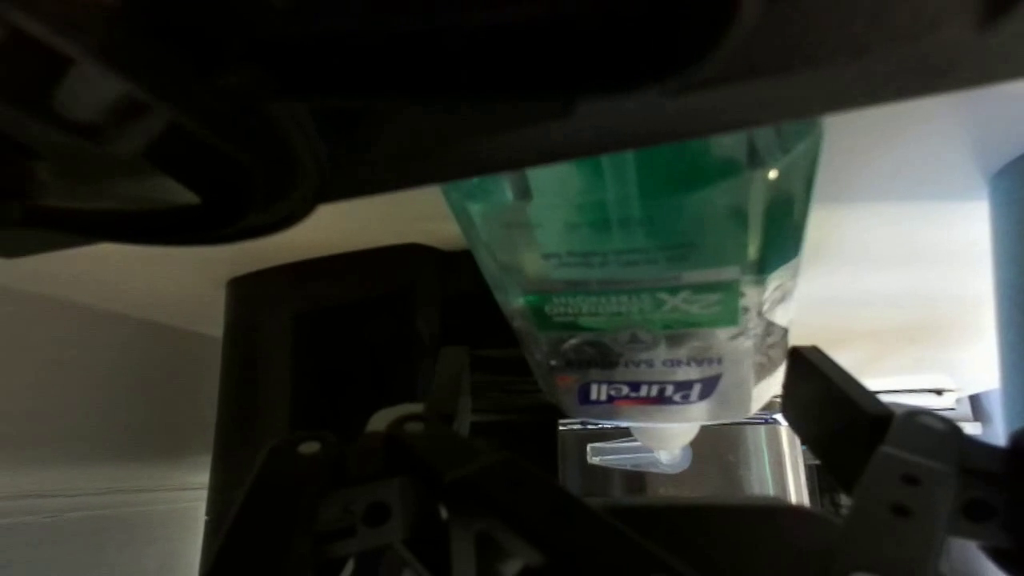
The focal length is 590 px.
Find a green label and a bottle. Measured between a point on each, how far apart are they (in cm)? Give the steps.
Green label: pixel (688, 306), depth ≈ 13.1 cm
Bottle: pixel (634, 242), depth ≈ 12.0 cm
Difference across the image ≈ 1.9 cm
Depth difference = 13.1 − 12.0 = 1.1 cm
Straight-line distance = √(difference across the image² + depth difference²) = √(1.9² + 1.1²) = 2.2 cm
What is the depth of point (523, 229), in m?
0.125
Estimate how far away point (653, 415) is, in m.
0.165
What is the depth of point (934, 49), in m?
0.075
